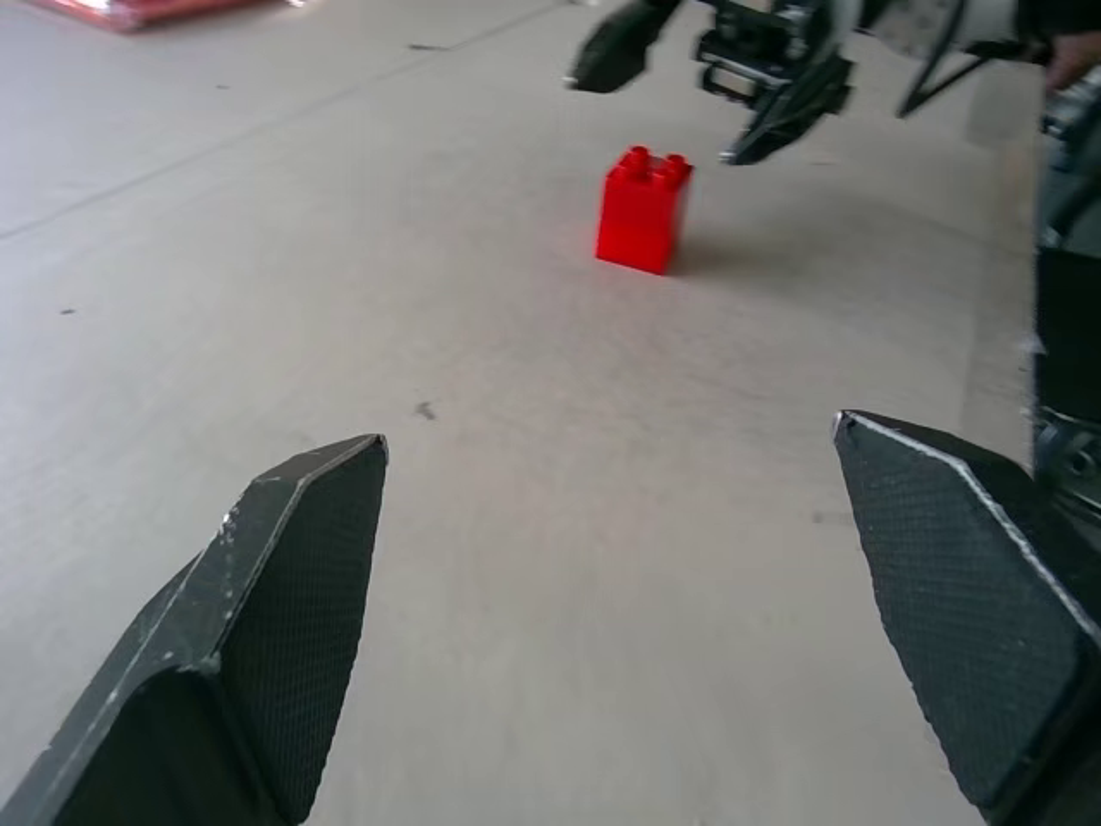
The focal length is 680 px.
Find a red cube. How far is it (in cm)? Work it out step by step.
Position in the image: (644, 188)
Edge pixels: (630, 266), (652, 158)
Span in pixels = √((652 − 630)² + (266 − 158)²) = 110 px
True span ≈ 4.4 cm
Depth = focal length × true span ÷ span in pixels = 680 × 4.4 ÷ 110 = 27.2 cm
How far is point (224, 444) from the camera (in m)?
0.192
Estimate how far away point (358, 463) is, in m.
0.091
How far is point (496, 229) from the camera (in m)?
0.293
